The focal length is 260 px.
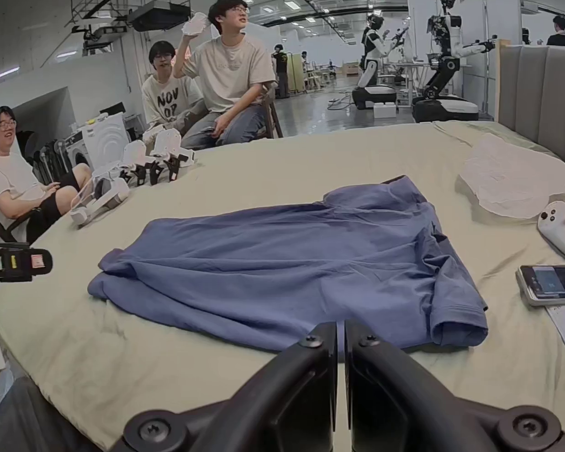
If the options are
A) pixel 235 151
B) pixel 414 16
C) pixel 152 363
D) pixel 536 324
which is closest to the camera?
pixel 536 324

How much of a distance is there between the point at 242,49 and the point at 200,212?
48.49 inches

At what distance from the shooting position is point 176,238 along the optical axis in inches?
21.36

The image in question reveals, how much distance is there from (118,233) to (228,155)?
1.771 feet

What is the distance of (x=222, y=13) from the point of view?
3.798 feet

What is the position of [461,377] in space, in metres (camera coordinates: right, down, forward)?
(0.166, 0.157, 0.187)

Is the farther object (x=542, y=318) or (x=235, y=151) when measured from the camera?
(x=235, y=151)

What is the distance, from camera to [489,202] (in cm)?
34.8

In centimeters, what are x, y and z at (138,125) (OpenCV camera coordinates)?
(-424.5, -269.4, 647.5)

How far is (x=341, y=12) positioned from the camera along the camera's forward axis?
5.304 m

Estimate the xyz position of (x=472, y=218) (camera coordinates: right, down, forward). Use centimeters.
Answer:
(33.0, -1.0, 37.0)

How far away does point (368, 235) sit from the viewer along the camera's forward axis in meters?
0.401

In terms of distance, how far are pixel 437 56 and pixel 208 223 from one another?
2.791 metres

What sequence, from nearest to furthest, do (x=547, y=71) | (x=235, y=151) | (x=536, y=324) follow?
(x=536, y=324)
(x=547, y=71)
(x=235, y=151)

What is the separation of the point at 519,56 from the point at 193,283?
1166mm

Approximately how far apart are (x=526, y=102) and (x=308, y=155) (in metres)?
0.806

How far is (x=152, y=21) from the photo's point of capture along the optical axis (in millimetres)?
4912

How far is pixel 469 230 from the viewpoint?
35.1 cm

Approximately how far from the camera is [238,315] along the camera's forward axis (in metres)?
0.320

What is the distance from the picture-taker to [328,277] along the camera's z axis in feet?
1.128

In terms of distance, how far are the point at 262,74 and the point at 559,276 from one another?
63.90 inches

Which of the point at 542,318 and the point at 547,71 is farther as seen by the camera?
the point at 547,71

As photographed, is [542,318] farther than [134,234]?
No
